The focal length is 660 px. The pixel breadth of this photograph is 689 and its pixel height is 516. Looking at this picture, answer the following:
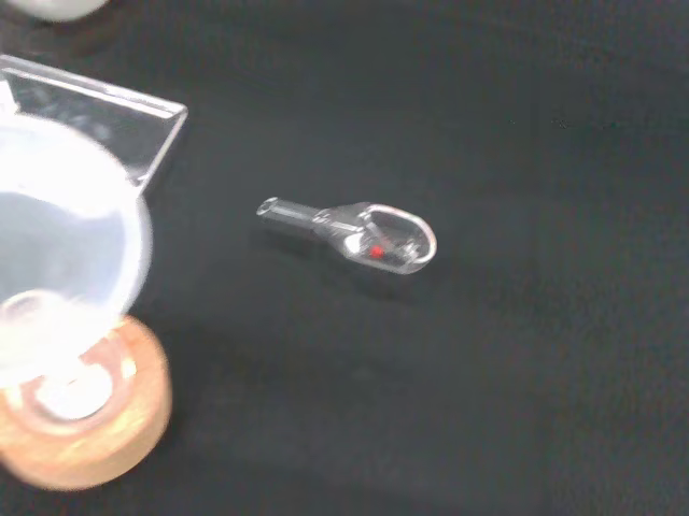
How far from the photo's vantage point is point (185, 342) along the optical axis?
0.345 meters

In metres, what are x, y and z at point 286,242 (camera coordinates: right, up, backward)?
(-0.036, 0.010, -0.394)

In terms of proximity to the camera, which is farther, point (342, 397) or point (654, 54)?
point (654, 54)

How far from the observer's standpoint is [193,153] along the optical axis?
423mm

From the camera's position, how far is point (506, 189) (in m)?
0.452

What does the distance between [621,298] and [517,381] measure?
10.0 cm

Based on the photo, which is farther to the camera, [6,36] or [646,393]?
[6,36]

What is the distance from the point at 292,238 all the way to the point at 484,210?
132mm

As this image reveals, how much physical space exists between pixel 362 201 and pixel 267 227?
6.6cm

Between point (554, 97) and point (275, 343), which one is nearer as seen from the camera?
point (275, 343)

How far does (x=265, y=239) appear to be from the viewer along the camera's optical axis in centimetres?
39.3

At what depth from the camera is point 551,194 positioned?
45.7 cm

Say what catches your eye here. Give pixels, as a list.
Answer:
- small clear scoop (361, 232)

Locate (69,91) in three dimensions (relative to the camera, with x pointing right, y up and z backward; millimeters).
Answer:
(-182, 110, -434)

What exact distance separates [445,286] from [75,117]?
256mm

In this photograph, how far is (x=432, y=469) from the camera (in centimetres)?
32.8

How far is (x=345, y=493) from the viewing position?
12.37 inches

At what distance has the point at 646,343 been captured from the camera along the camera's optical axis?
15.60 inches
